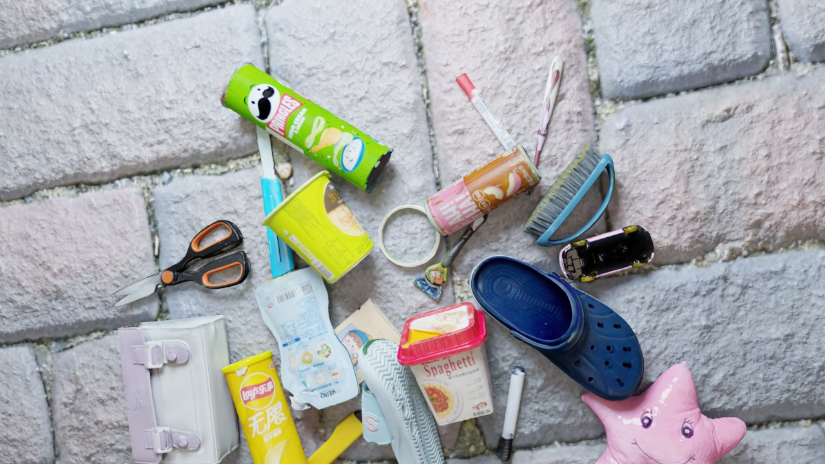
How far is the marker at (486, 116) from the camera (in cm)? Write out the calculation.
Edges: (459, 75), (512, 148)
Actual span parallel to the image plane ≈ 12.0 cm
Apparent span = sqrt((512 - 459)^2 + (148 - 75)^2) = 90 px
Focal length ≈ 590 px
Depth = focal length * actual span / apparent span = 590 * 12.0 / 90 = 78.7 cm
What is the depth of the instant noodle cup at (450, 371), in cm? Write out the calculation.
Edges: (445, 306), (445, 425)
Actual span parallel to the image plane ≈ 15.4 cm
Apparent span = 425 - 306 = 119 px
Depth = focal length * actual span / apparent span = 590 * 15.4 / 119 = 76.4 cm
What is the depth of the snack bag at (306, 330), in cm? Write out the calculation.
Edges: (283, 274), (328, 407)
Actual span parallel to the image plane ≈ 19.3 cm
Apparent span = sqrt((328 - 283)^2 + (407 - 274)^2) = 140 px
Depth = focal length * actual span / apparent span = 590 * 19.3 / 140 = 81.3 cm
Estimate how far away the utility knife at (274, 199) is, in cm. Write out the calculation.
Edges: (262, 128), (284, 275)
Actual span parallel to the image plane ≈ 21.0 cm
Apparent span = sqrt((284 - 262)^2 + (275 - 128)^2) = 149 px
Depth = focal length * actual span / apparent span = 590 * 21.0 / 149 = 83.2 cm
